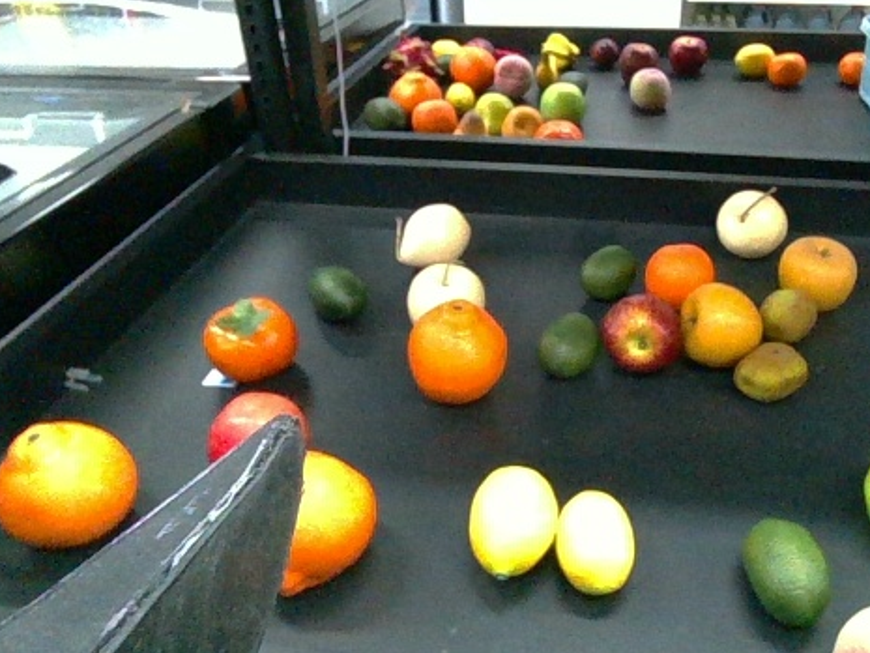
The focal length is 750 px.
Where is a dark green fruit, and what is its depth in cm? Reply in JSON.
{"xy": [786, 569], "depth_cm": 51.4}
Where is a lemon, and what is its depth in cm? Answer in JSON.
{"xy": [595, 541], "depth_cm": 54.4}
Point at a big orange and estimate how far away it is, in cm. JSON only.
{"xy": [459, 352], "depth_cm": 69.6}
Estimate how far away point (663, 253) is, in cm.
84.6
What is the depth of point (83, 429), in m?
0.578
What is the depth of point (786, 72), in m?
1.584
